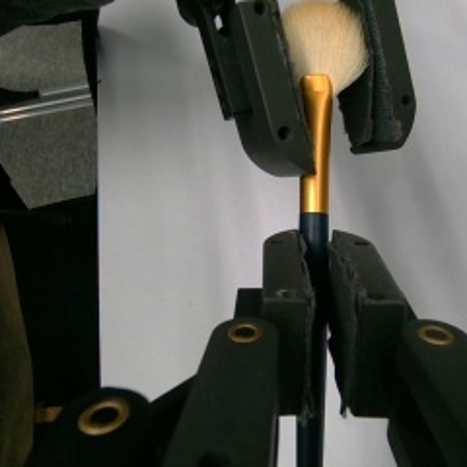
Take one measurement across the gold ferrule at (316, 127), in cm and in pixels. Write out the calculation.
True span ≈ 2.8 cm
Edge pixels: (316, 74), (316, 211)
Span in the image = 211 - 74 = 137 px
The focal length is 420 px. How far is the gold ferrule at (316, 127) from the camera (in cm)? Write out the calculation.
Depth = focal length × true span / span in the image = 420 × 2.8 / 137 = 8.6 cm
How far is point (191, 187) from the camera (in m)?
0.238
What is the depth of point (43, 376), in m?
0.296
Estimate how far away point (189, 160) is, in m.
0.247
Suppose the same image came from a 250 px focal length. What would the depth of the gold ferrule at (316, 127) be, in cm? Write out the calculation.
Depth = focal length × true span / span in the image = 250 × 2.8 / 137 = 5.1 cm
